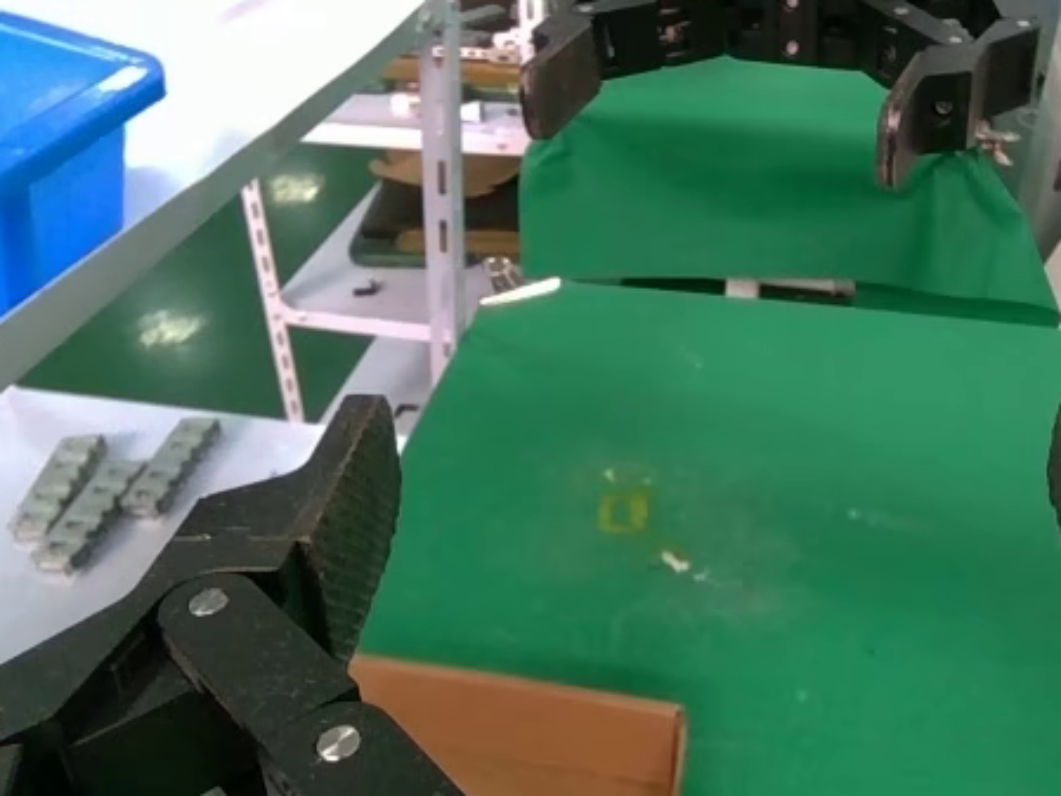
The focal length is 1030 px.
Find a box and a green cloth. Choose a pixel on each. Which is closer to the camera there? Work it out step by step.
Box: pixel (561, 757), depth ≈ 50.0 cm
Green cloth: pixel (707, 178), depth ≈ 134.8 cm
Depths: 50.0 < 134.8
Closer: box
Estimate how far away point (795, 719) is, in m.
0.543
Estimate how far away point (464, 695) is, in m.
0.487
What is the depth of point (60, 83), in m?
0.360
